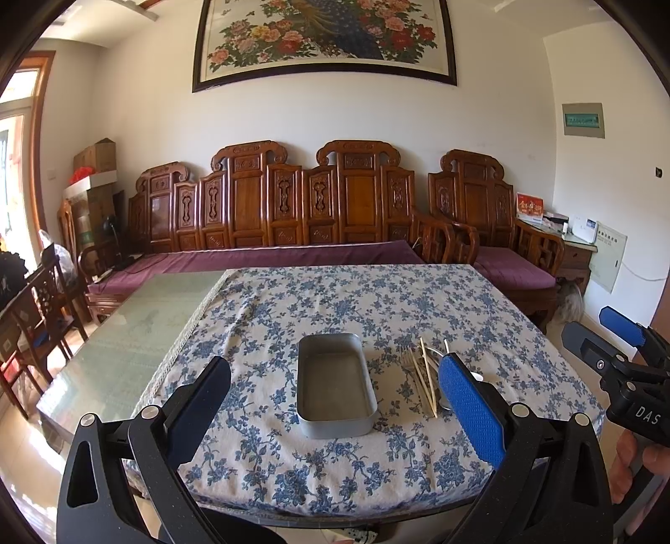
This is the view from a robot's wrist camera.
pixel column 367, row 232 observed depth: 156.3 cm
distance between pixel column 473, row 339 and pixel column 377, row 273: 43.3 cm
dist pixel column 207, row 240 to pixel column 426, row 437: 166.6 cm
